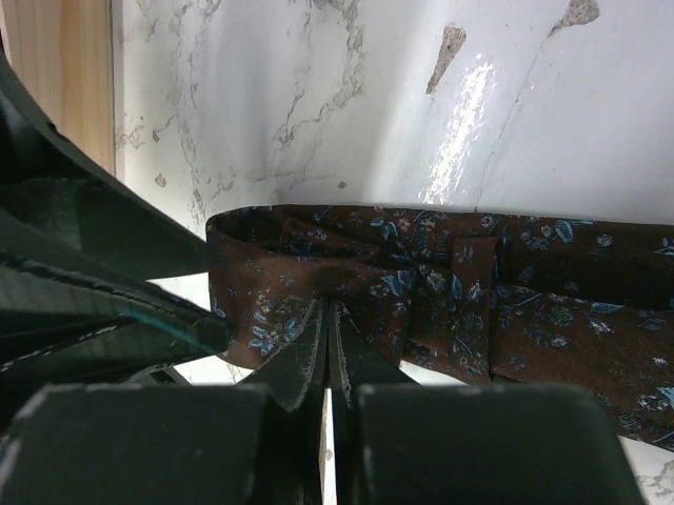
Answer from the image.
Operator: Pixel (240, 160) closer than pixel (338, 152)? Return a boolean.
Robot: False
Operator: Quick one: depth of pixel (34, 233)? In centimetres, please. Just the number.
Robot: 11.0
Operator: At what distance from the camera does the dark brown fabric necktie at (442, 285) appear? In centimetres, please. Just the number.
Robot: 13.6
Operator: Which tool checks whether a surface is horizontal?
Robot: A spirit level
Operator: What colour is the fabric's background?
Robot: Dark brown
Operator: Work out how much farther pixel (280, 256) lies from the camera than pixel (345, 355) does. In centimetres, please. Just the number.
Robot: 5.0
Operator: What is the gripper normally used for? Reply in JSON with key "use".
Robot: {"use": "grasping and holding objects"}
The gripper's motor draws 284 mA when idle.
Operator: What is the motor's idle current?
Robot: 284 mA
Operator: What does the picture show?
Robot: A black gripper is over a folded strip of dark brown floral fabric on a white marble-patterned surface.
